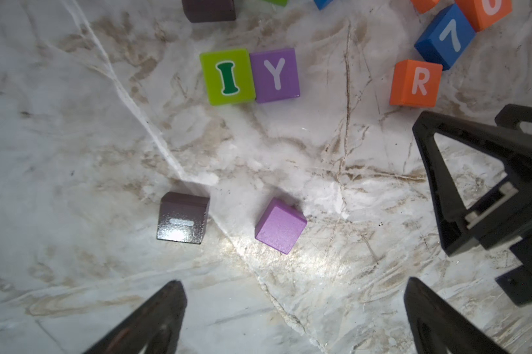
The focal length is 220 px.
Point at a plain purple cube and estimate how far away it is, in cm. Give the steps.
Pixel: (279, 226)
Opposite edges: (268, 245), (292, 206)
Apparent size = √((292 − 268)² + (245 − 206)²) = 46 px
Physical size ≈ 3.3 cm
Distance = focal length × physical size / apparent size = 220 × 3.3 / 46 = 15.8 cm
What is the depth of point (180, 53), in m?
0.143
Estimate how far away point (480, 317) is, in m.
0.249
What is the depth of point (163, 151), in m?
0.154
